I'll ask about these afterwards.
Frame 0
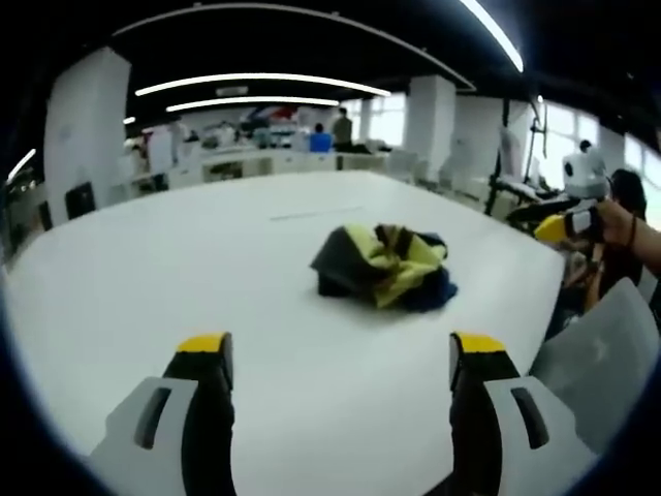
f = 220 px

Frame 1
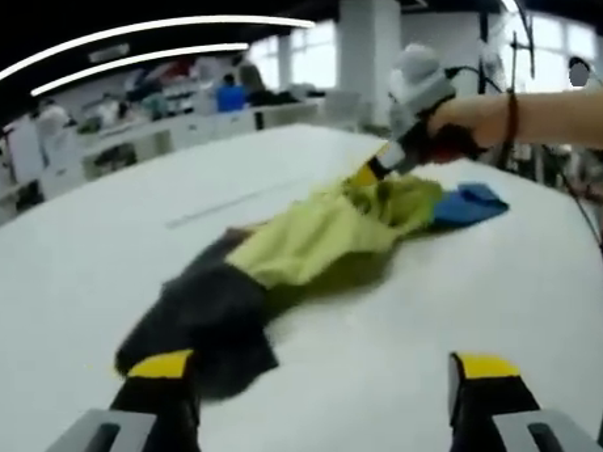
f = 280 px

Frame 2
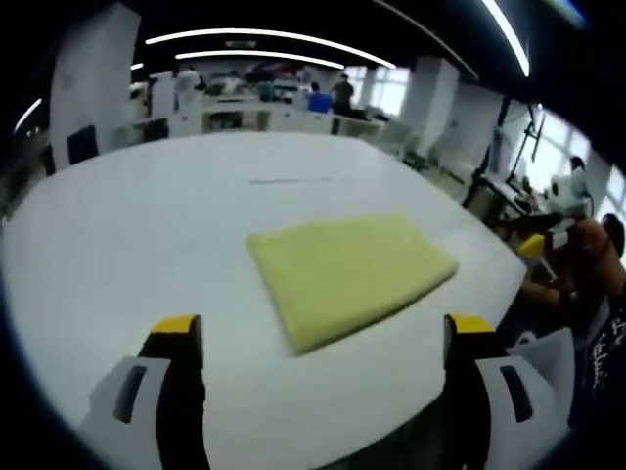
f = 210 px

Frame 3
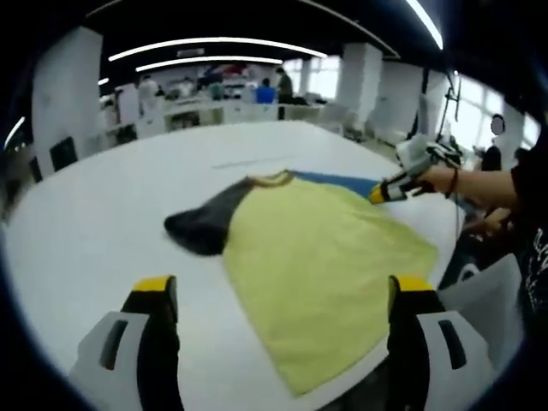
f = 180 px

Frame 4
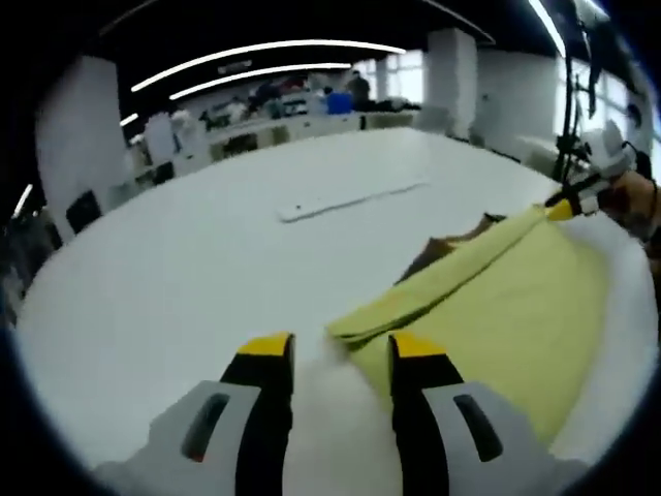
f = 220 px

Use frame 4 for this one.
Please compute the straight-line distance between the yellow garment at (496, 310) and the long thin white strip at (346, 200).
It comes to 247 millimetres.
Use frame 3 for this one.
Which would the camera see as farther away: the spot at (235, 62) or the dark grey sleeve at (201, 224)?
The spot at (235, 62) is farther.
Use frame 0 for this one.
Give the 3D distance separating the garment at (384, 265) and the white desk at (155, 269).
~400 millimetres
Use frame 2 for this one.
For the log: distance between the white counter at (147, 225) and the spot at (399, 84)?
Around 5822 millimetres.
